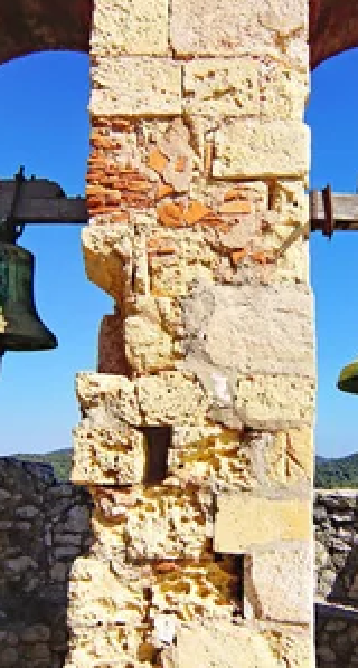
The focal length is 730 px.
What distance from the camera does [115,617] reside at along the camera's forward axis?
285 cm

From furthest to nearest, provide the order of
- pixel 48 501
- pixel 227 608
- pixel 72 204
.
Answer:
1. pixel 48 501
2. pixel 72 204
3. pixel 227 608

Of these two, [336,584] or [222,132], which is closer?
[222,132]

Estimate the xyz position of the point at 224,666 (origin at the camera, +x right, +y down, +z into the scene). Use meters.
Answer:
(0.17, 1.25, 2.72)

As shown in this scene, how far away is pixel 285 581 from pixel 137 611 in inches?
23.3

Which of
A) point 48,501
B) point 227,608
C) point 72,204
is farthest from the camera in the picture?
point 48,501

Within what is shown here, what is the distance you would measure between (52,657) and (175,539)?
316cm

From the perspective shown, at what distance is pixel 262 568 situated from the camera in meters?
2.76

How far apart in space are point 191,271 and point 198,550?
3.68 ft

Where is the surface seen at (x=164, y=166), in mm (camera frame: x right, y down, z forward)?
(-58, -712, 3142)

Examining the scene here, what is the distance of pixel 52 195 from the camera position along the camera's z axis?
3.88 metres

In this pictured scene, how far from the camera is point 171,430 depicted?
2.95 meters

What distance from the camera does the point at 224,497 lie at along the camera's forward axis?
2.84 meters

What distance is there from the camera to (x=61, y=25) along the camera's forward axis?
4564 mm

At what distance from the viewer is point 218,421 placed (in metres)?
2.90

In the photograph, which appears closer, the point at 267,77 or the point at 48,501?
the point at 267,77

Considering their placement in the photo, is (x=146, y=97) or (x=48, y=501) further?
(x=48, y=501)

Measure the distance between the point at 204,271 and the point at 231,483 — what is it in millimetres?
870

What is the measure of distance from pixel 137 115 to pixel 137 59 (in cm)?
27

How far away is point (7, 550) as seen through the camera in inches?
230

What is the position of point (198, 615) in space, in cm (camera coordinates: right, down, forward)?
(7, 108, 279)

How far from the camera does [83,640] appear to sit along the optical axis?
112 inches

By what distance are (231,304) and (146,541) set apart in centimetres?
100
